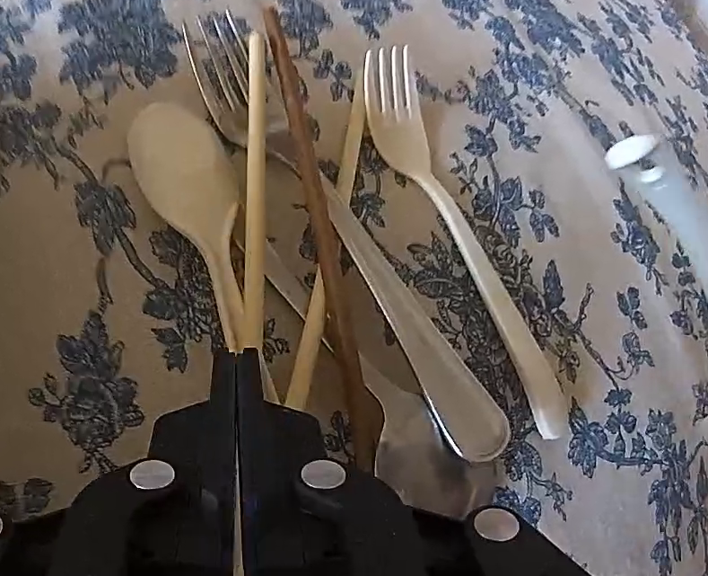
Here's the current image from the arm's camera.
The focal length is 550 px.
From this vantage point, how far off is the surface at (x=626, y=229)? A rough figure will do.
about 0.23 meters

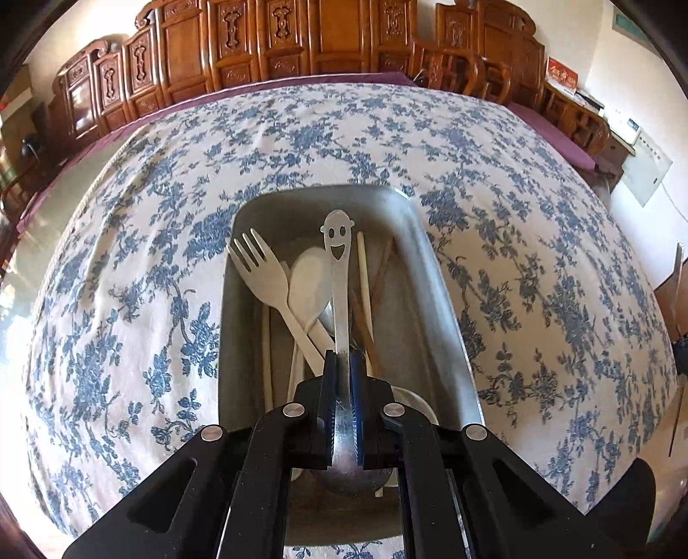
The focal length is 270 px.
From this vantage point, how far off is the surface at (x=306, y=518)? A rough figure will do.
about 0.12 meters

